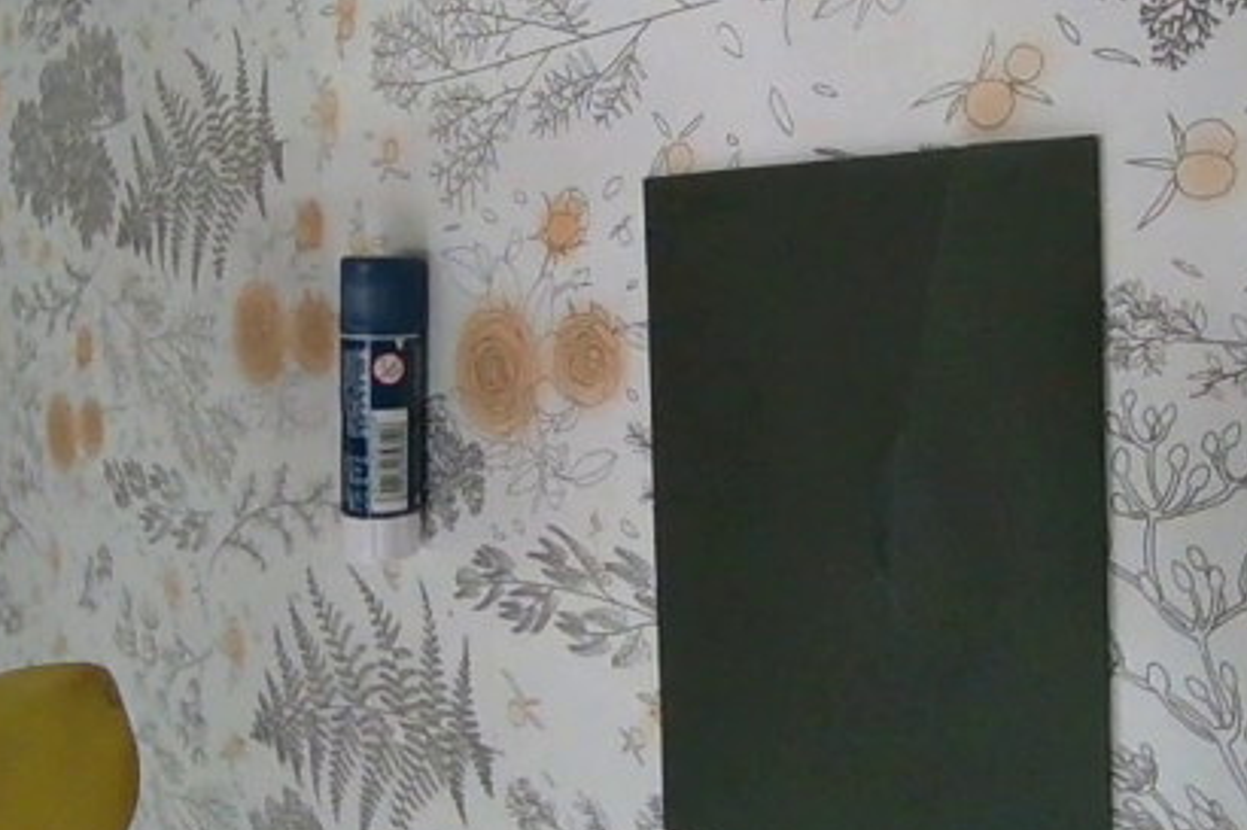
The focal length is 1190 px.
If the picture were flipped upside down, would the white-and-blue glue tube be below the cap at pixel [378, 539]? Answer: yes
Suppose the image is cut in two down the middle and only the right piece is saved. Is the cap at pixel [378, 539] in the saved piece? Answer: no
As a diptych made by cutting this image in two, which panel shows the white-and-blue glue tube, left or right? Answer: left
